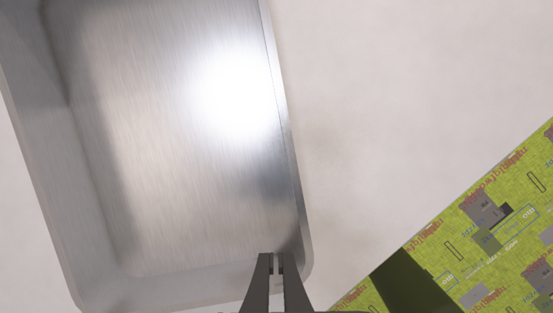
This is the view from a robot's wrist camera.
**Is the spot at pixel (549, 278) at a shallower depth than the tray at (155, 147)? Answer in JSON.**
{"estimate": false}

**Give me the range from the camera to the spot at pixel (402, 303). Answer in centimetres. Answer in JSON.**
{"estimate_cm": 38.9}

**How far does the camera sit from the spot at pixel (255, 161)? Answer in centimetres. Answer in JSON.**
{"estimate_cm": 18.8}

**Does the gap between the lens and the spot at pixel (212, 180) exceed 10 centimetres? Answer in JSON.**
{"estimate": true}

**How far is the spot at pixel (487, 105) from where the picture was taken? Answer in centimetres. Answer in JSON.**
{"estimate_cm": 18.5}

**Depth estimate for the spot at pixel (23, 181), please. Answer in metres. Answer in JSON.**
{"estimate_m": 0.193}

